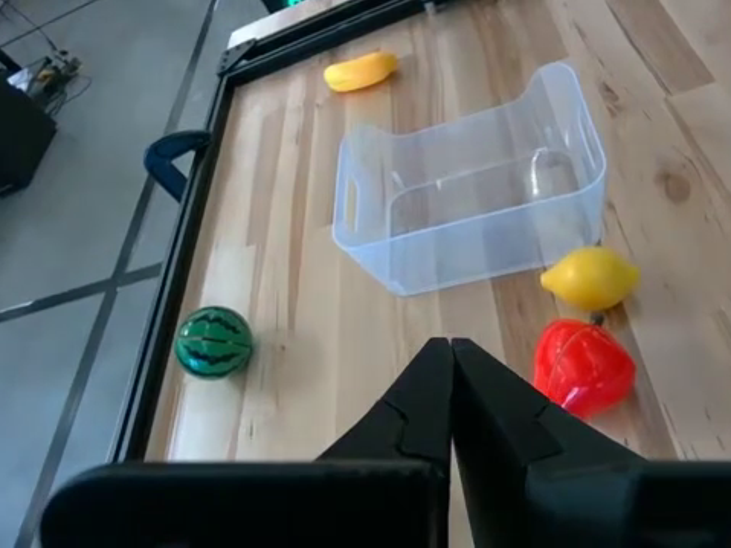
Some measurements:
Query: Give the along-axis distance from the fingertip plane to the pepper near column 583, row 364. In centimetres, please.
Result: Roughly 16.1 centimetres.
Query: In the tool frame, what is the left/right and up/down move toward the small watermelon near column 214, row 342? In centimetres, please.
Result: 17.3 centimetres to the left / 13.1 centimetres down.
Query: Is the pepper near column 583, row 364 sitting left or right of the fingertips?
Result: Right.
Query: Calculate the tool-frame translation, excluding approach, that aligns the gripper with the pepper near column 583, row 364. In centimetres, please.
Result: 9.0 centimetres to the right / 9.2 centimetres down.
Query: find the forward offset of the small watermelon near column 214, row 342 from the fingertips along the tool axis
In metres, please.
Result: Roughly 0.262 metres.
